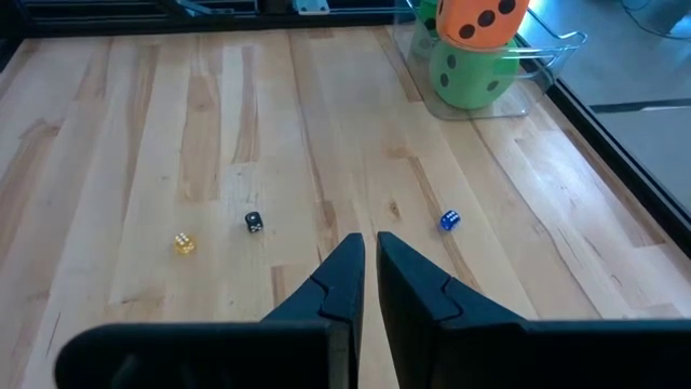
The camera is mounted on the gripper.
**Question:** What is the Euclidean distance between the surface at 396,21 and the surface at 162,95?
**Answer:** 37.7 centimetres

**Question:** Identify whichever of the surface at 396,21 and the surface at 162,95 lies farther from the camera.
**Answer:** The surface at 396,21

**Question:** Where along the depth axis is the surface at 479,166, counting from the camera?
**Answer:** 40.4 centimetres

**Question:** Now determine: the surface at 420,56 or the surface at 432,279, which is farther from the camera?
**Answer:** The surface at 420,56

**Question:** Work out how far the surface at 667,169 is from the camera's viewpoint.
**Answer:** 165.4 centimetres

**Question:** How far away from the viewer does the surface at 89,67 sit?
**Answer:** 46.9 centimetres

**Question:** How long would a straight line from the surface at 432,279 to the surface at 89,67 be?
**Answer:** 56.6 centimetres

